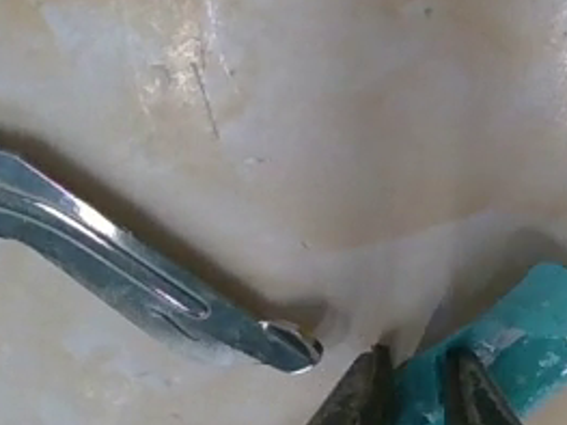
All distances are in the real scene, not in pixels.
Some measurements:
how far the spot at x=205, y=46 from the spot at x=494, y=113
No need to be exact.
4 cm

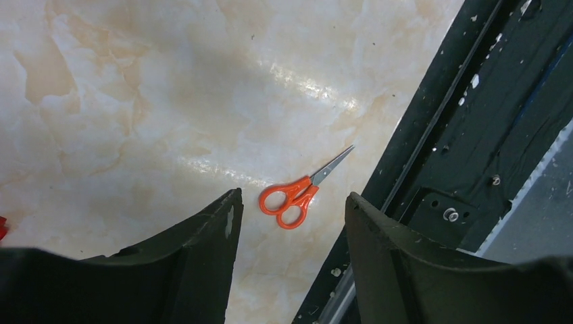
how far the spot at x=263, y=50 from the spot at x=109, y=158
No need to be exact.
13 cm

